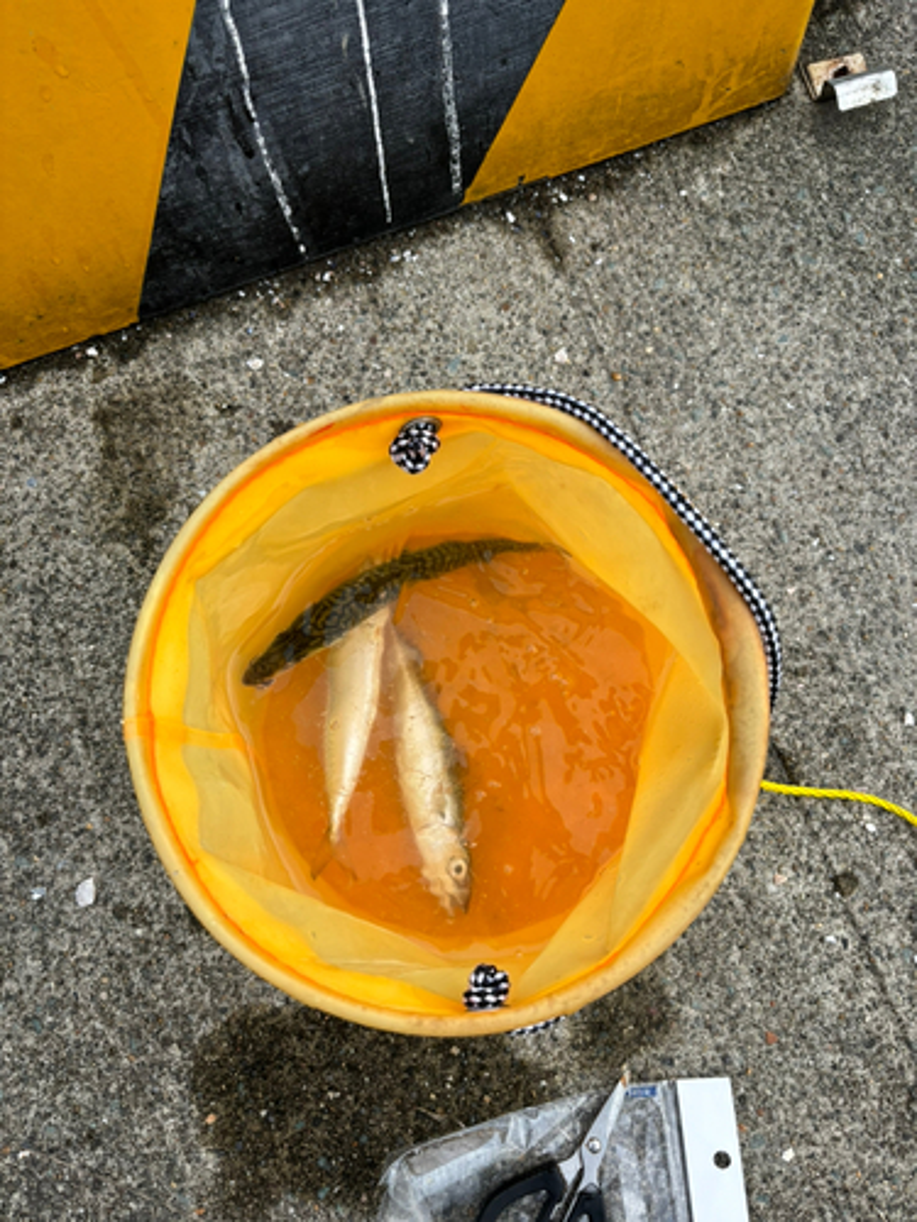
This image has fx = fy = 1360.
* **the black and white checkered strap at pixel 671,499 depth from viewpoint:** 17in.
* **the surface at 808,942 depth:** 22in.
* **the silver fish at pixel 429,783 depth from viewpoint:** 20in.
